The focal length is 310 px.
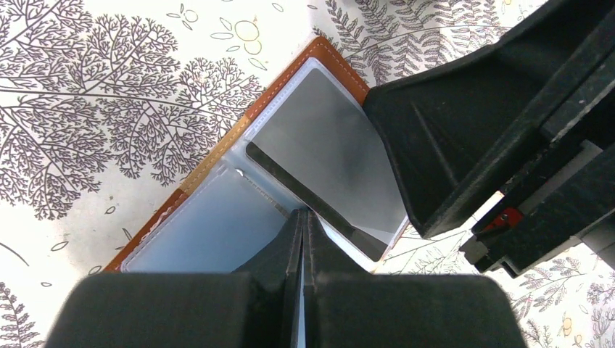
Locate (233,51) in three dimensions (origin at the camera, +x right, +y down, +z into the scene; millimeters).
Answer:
(-35, -57, 142)

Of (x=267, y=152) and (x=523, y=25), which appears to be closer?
(x=523, y=25)

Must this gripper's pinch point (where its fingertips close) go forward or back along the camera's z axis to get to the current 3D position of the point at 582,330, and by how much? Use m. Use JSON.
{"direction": "forward", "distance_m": 0.094}

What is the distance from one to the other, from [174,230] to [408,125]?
0.11m

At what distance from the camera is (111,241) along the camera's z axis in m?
0.12

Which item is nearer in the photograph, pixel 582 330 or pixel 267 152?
pixel 267 152

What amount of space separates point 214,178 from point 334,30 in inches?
3.84

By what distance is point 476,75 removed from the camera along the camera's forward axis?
0.338ft

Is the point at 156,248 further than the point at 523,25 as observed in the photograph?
Yes

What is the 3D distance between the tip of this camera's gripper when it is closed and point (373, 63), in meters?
0.09

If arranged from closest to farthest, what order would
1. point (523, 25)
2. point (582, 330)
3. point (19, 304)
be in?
point (523, 25) < point (19, 304) < point (582, 330)

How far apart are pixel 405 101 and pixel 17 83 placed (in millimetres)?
149

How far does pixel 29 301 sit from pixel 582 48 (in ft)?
0.60

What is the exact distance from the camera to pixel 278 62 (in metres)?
0.15

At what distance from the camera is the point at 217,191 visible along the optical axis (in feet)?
0.45

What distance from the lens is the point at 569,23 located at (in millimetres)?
74

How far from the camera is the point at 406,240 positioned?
0.587 feet

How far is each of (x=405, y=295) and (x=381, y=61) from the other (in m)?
0.16

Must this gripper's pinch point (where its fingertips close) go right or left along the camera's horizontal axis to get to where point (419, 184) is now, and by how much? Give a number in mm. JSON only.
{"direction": "right", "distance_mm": 46}

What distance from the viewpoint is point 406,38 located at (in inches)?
7.00

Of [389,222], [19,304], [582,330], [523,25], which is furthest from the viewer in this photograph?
[582,330]

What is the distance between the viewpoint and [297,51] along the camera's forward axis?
0.15 m

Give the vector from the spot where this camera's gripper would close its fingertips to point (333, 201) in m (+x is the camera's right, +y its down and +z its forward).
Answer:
(0.014, -0.007, 0.001)

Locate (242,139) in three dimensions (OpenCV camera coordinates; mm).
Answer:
(-30, -17, 139)

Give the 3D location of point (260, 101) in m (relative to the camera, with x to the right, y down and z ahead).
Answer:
(-0.023, -0.035, 0.147)

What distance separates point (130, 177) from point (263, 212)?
0.06 metres

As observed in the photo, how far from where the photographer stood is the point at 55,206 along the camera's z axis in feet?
0.39
